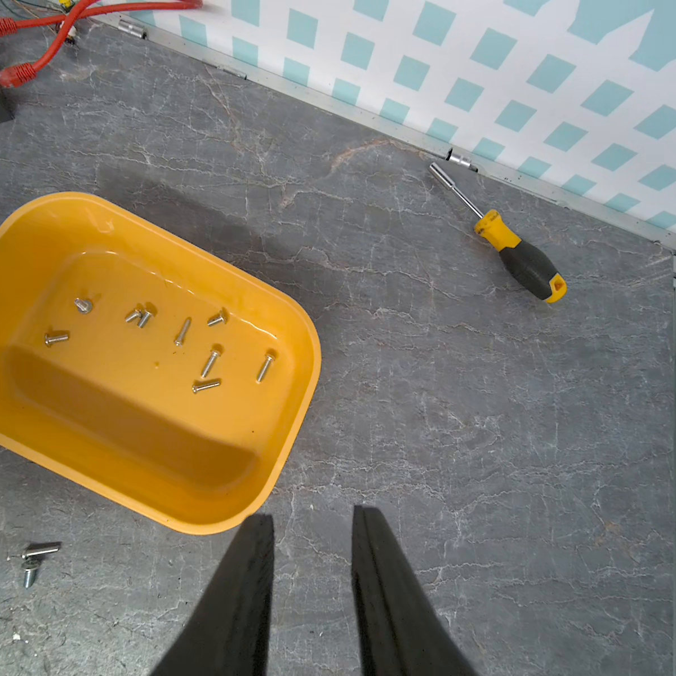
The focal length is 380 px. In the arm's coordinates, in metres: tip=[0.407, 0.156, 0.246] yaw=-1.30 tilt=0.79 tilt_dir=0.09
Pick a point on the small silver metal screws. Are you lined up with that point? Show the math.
Small silver metal screws: pixel (41, 550)
Where the gripper would land if lowered vertically: (271, 488)
Offset right in the image ≈ -0.162 m
Offset up in the image ≈ -0.043 m
Image right, in the arm's axes = (cos(yaw), sin(yaw)) = (cos(-1.30), sin(-1.30)) = (0.267, -0.964)
Image up, in the arm's axes = (-sin(yaw), cos(yaw)) = (0.964, 0.267)
Move = offset right · image right + offset up · image up = -0.162 · (0.267, -0.964) + (-0.043) · (0.964, 0.267) = (-0.085, 0.145) m
Goal = tip + move = (0.407, 0.156) + (-0.085, 0.145) = (0.322, 0.301) m
Distance to move = √((-0.085)² + 0.145²) = 0.168 m
Lined up (within 0.02 m)? 0.168 ≥ 0.02, so no
